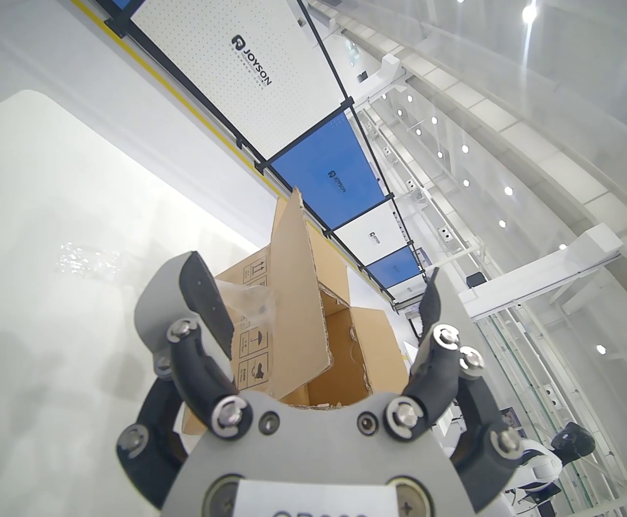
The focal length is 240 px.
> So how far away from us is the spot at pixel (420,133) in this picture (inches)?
The z-distance from the camera to the spot at pixel (420,133) is 357 in.
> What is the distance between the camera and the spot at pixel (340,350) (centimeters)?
The spot at pixel (340,350) has a depth from the camera of 57 cm.
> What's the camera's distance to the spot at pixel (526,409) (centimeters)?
Measured from the camera, the spot at pixel (526,409) is 642 cm away.
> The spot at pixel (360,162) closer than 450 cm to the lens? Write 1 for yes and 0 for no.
1
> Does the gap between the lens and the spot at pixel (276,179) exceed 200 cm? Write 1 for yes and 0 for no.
1
